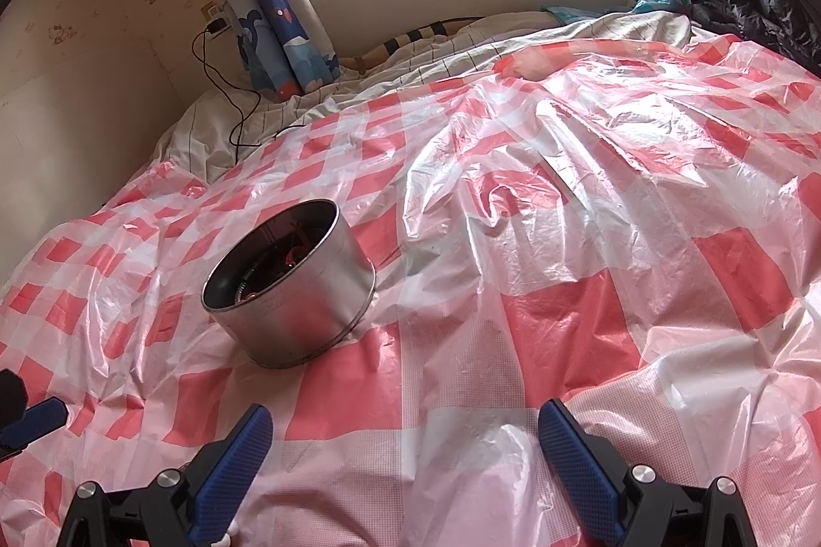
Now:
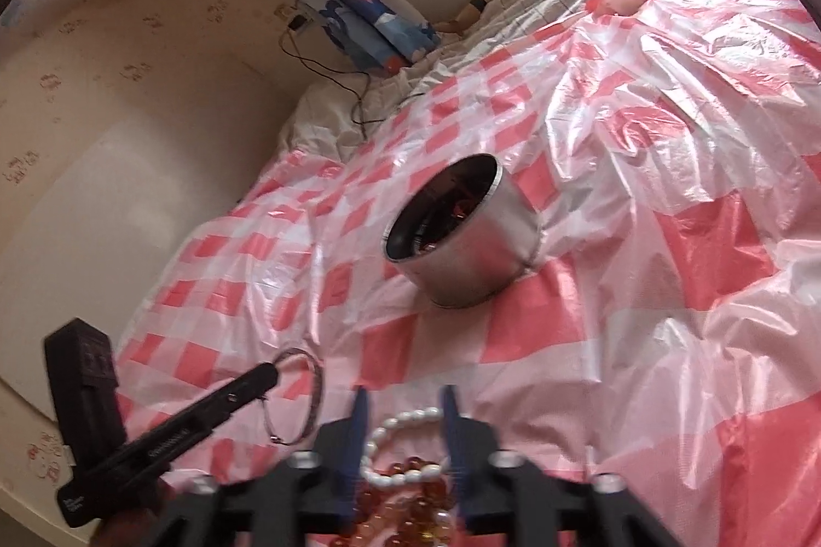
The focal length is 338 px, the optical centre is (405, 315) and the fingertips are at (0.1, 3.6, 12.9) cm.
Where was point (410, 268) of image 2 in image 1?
[222, 320]
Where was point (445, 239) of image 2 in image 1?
[264, 291]
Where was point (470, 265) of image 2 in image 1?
[286, 323]
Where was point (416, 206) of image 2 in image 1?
[249, 247]
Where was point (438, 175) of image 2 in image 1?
[278, 216]
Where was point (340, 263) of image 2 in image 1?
[173, 295]
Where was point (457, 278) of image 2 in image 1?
[271, 336]
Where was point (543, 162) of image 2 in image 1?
[392, 215]
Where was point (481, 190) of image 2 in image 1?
[315, 240]
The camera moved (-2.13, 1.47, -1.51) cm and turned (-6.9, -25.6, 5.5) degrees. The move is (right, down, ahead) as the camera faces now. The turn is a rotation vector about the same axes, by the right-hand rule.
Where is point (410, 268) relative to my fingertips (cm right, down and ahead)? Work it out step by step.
Match in image 1: (222, 320)
Lens distortion: too large to triangulate
Depth ≈ 19.7 cm
Right of the camera = (x - centre x) · depth / focal length = (410 - 405) · 19.7 / 338 = 0.3 cm
Down from the camera = (y - centre y) · depth / focal length = (268 - 315) · 19.7 / 338 = -2.7 cm
Offset = (right, down, depth) - fingertips = (0.3, -2.7, 19.7) - (0.1, 3.6, 12.9) = (0.2, -6.3, 6.8) cm
Between the fingers? no
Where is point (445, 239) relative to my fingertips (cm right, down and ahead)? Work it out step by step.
Match in image 1: (264, 291)
Lens distortion: too large to triangulate
Depth ≈ 17.1 cm
Right of the camera = (x - centre x) · depth / focal length = (445 - 405) · 17.1 / 338 = 2.0 cm
Down from the camera = (y - centre y) · depth / focal length = (239 - 315) · 17.1 / 338 = -3.8 cm
Offset = (right, down, depth) - fingertips = (2.0, -3.8, 17.1) - (0.1, 3.6, 12.9) = (1.9, -7.4, 4.2) cm
Between the fingers? no
